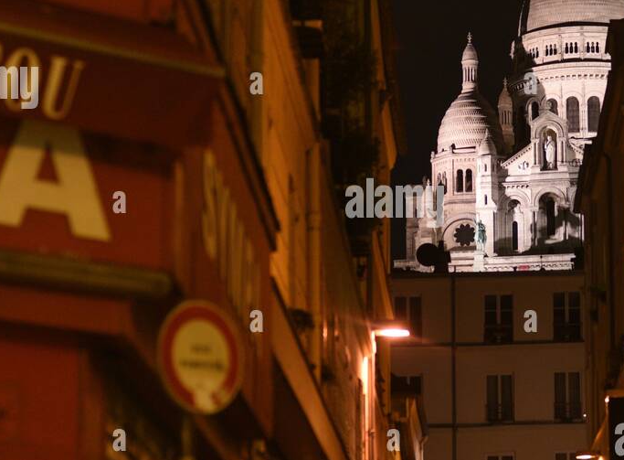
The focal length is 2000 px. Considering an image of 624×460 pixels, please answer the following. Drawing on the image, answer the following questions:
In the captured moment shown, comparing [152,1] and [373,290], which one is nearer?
[152,1]

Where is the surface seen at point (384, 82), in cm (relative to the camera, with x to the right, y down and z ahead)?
(144, -294, 4009)

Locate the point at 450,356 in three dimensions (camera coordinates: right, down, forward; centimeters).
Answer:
(552, 501, 7955)

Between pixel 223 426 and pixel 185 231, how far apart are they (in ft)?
10.9

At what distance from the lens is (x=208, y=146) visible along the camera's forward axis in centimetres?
1133

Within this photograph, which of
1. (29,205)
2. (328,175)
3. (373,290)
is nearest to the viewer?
(29,205)

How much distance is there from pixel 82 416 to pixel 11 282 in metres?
0.72

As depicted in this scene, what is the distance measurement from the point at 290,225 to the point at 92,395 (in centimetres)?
1038

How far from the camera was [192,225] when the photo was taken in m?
10.7

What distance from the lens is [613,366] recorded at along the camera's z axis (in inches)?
2024

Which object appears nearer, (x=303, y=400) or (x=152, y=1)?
(x=152, y=1)

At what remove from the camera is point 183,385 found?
9.91 meters

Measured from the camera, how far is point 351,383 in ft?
97.4

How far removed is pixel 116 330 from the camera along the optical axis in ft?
30.7

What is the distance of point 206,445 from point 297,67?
8441 millimetres

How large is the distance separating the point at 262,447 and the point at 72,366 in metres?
6.01

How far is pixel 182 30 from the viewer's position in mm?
10671

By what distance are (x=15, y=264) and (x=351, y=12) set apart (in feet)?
68.7

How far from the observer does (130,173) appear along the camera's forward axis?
970 cm

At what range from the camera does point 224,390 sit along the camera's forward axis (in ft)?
33.4

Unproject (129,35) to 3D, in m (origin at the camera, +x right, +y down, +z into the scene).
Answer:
(-0.85, -0.91, 9.40)

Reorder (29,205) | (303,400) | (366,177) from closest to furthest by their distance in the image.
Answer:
(29,205) < (303,400) < (366,177)

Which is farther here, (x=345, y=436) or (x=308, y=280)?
(x=345, y=436)
